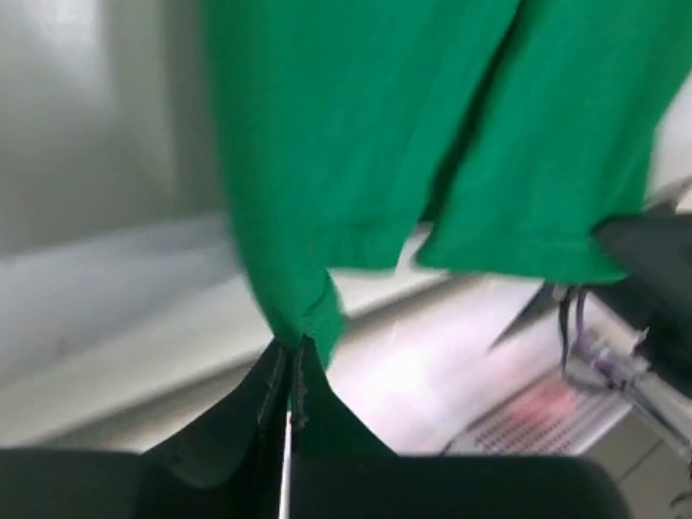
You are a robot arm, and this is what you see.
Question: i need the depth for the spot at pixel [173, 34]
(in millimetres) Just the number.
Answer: 111

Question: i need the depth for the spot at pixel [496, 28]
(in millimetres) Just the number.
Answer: 177

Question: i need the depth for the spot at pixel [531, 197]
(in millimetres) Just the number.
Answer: 237

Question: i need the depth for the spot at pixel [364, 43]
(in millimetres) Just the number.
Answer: 147

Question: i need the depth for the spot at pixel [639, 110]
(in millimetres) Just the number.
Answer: 233

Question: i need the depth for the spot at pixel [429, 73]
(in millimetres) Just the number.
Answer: 172

